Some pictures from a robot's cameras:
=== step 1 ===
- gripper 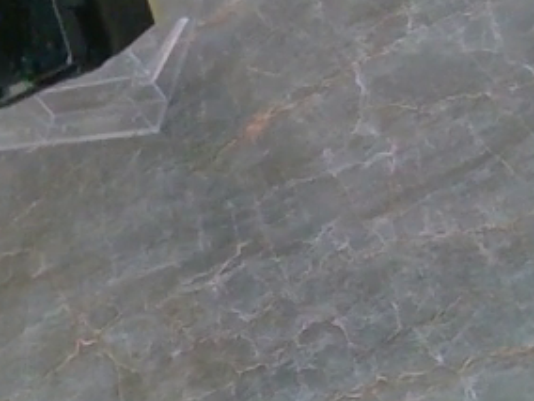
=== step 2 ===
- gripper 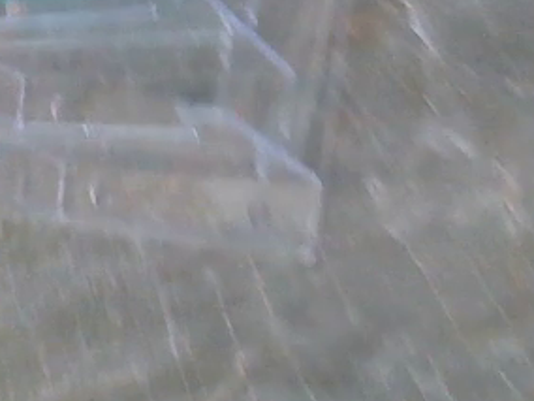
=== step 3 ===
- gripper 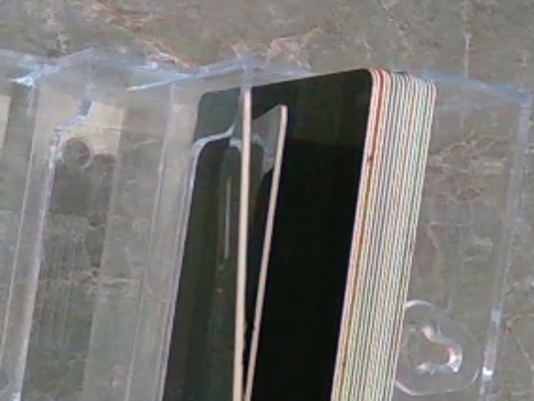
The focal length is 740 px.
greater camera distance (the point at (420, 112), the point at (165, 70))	point at (165, 70)
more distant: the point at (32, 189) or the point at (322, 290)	point at (32, 189)
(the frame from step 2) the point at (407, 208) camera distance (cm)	19.3
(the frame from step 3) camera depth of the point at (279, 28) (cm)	22.6
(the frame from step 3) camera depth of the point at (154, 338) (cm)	20.9
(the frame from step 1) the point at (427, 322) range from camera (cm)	30.4
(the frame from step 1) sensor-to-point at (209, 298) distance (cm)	36.5
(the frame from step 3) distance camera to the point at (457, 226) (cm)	25.7
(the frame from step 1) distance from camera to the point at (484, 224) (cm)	31.3
